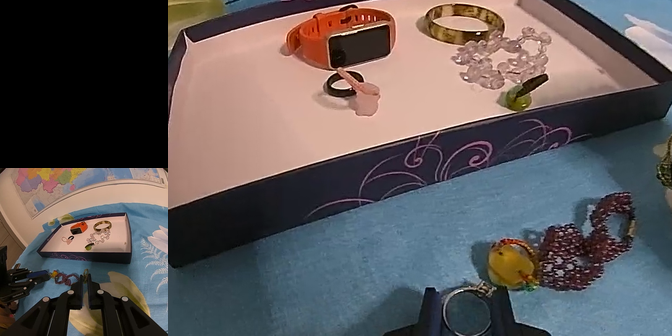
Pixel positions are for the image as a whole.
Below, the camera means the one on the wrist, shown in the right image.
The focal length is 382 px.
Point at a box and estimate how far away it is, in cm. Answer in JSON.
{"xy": [170, 126], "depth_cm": 16.0}
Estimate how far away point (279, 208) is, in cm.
13.3
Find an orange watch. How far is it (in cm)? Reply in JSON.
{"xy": [343, 40], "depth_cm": 20.6}
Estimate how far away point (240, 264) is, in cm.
13.1
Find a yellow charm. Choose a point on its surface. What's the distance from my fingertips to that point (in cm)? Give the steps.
Where the fingertips would meet: pixel (462, 302), depth ≈ 13.1 cm
Yellow charm: pixel (510, 266), depth ≈ 13.8 cm
Forward = object depth − fingertip depth = 13.8 − 13.1 = 0.7 cm
Right of the fingertips ≈ 1.7 cm
Down from the fingertips ≈ -1.2 cm
Distance = √(forward² + right² + down²) = √(0.7² + 1.7² + (-1.2)²) = 2.2 cm
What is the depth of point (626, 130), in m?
0.213
